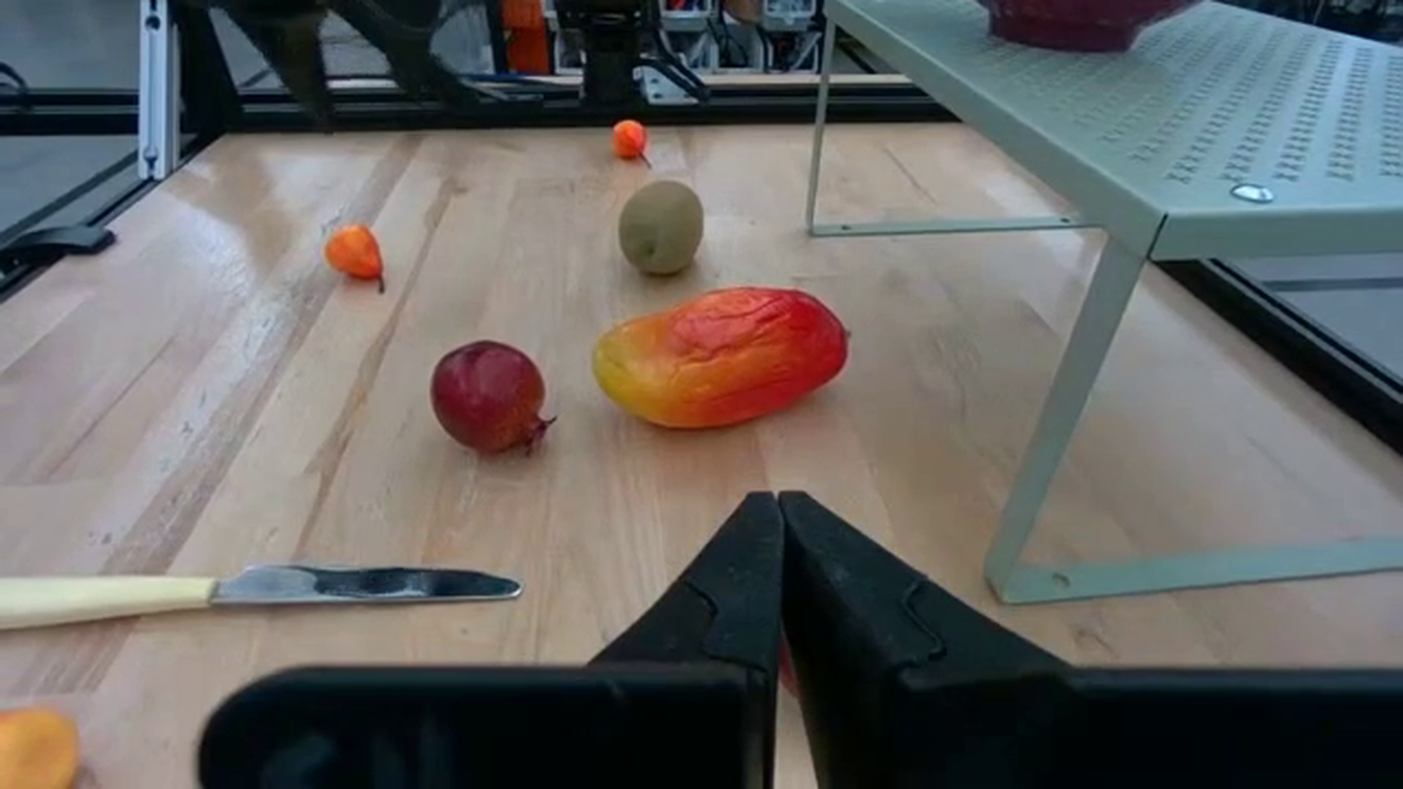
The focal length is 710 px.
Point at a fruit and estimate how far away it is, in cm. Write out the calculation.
Position in the image: (713, 362)
Opposite edges: (609, 396), (838, 320)
Size in pixels = √((838 − 609)² + (396 − 320)²) = 241 px
Actual size ≈ 11.5 cm
Distance = focal length × actual size / size in pixels = 710 × 11.5 / 241 = 33.9 cm
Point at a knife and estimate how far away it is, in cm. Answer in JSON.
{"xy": [40, 601], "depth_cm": 24.5}
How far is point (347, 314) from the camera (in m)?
0.414
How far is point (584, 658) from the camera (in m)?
0.245
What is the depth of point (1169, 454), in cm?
33.3
